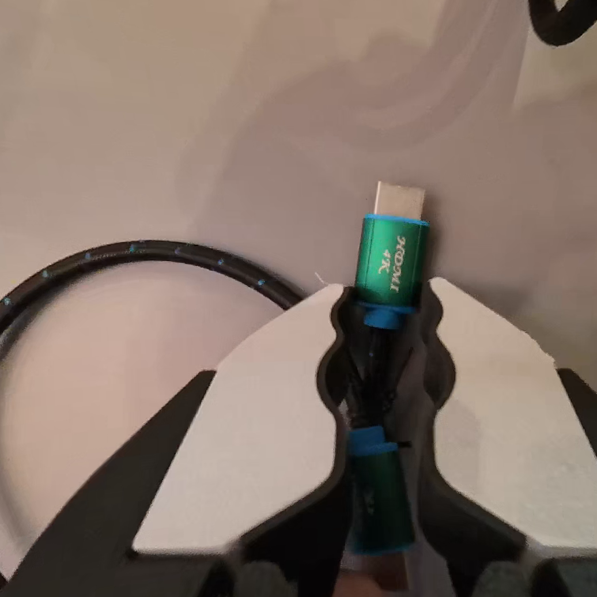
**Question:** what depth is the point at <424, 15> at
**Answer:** roughly 14.3 cm

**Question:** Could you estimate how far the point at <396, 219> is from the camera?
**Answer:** roughly 13.1 cm

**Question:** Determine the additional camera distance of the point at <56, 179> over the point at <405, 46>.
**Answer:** roughly 2.3 cm

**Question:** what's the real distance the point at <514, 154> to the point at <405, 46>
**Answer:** roughly 4.7 cm

